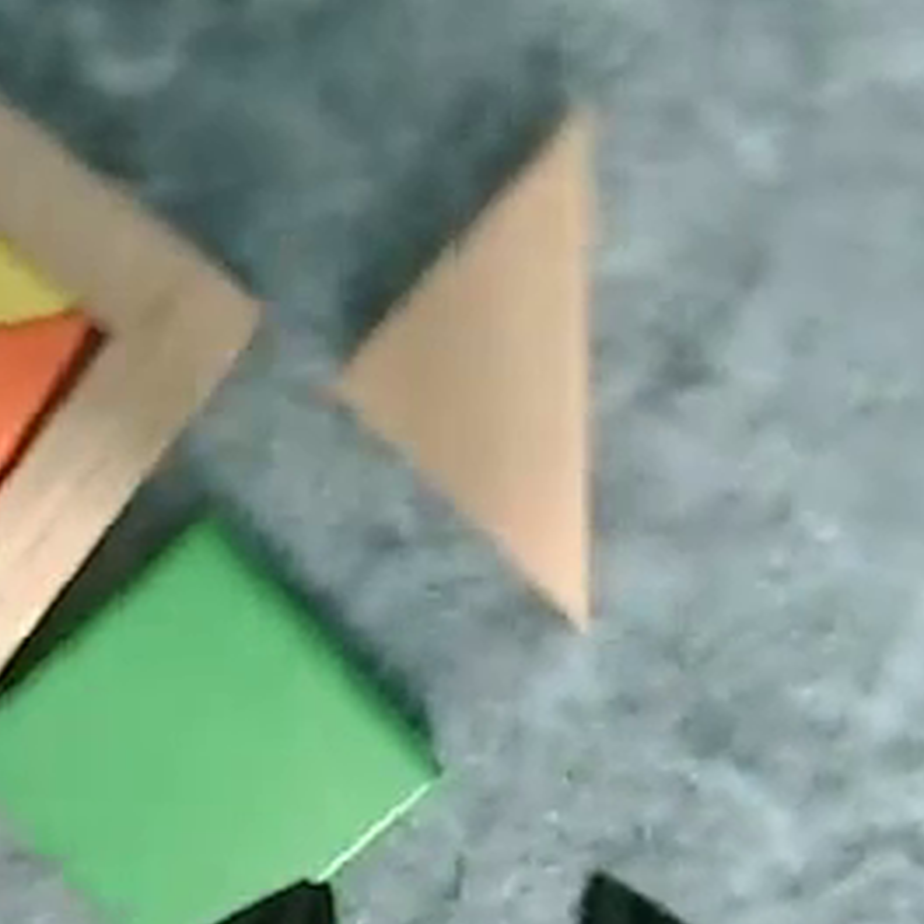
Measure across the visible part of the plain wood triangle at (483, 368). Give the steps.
Real span ≈ 2.3 cm
Opposite edges: (344, 367), (589, 369)
Span in the image = √((589 − 344)² + (369 − 367)²) = 245 px
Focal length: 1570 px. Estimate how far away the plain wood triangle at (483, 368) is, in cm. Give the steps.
Depth = focal length × real span / span in the image = 1570 × 2.3 / 245 = 14.7 cm
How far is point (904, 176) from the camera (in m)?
0.15
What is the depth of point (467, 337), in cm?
14.6
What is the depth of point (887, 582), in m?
0.16
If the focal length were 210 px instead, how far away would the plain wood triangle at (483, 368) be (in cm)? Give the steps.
Depth = focal length × real span / span in the image = 210 × 2.3 / 245 = 2.0 cm
